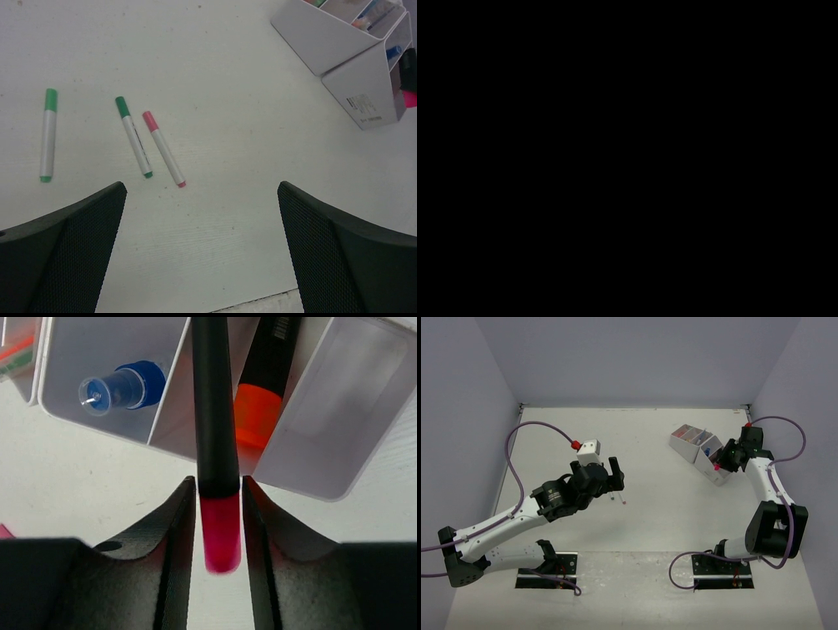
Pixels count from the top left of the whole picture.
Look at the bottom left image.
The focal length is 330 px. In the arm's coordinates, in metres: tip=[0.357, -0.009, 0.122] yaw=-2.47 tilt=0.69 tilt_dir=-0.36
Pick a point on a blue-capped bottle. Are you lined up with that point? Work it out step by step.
Blue-capped bottle: at (129, 386)
Going straight down, the gripper lands at: (242, 453)
Offset right in the picture ≈ -0.039 m
Offset up in the picture ≈ 0.039 m
Picture right, in the arm's axes = (cos(yaw), sin(yaw)) = (cos(-2.47), sin(-2.47)) = (-0.783, -0.622)
Picture up, in the arm's axes = (-sin(yaw), cos(yaw)) = (0.622, -0.783)
Move = offset right × picture right + offset up × picture up = -0.039 × (-0.783, -0.622) + 0.039 × (0.622, -0.783) = (0.055, -0.006) m
Target = tip + move = (0.357, -0.009) + (0.055, -0.006) = (0.412, -0.015) m
Distance to move = √(0.055² + (-0.006)²) = 0.055 m
Lined up (within 0.02 m)? 0.055 ≥ 0.02, so no
